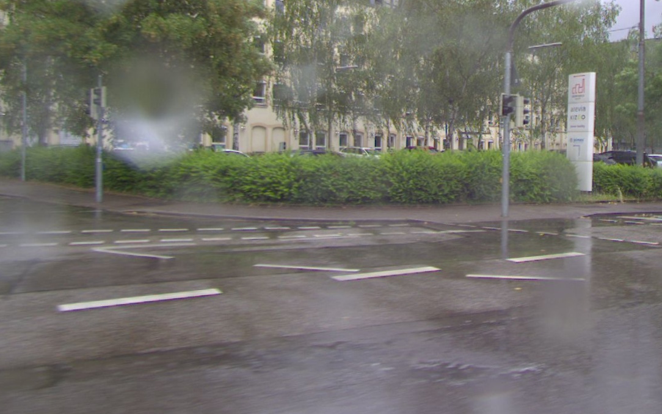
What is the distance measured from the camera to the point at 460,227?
17238 millimetres

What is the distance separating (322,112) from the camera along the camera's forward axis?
4665 centimetres

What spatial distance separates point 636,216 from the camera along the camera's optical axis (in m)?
19.9

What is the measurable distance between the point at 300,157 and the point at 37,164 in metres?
14.4

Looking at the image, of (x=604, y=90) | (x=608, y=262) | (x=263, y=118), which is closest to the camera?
(x=608, y=262)

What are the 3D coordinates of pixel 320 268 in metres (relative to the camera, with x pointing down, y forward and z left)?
(1.55, 16.40, 0.22)

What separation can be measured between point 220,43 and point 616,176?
14206 mm

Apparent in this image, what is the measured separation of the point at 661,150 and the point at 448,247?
28.7 meters

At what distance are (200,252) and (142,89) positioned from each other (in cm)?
488

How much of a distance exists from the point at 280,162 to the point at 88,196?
6.37 m

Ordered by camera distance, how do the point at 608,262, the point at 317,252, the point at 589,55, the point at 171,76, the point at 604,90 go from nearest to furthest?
the point at 608,262, the point at 317,252, the point at 171,76, the point at 589,55, the point at 604,90

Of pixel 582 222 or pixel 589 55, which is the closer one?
pixel 582 222

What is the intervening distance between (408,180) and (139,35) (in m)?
9.06

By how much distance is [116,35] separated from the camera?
18.9 meters

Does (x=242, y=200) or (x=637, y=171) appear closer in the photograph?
(x=242, y=200)

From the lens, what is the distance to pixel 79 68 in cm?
2207

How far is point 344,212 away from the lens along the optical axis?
14719 millimetres

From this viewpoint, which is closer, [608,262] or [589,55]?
[608,262]

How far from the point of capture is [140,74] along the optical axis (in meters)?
19.5

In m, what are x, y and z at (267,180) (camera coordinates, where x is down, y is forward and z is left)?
(-0.70, 16.52, 1.62)

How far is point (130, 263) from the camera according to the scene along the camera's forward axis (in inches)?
821

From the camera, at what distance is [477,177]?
17301mm

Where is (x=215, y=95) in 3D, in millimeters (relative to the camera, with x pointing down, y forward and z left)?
(-3816, 21981, 3985)
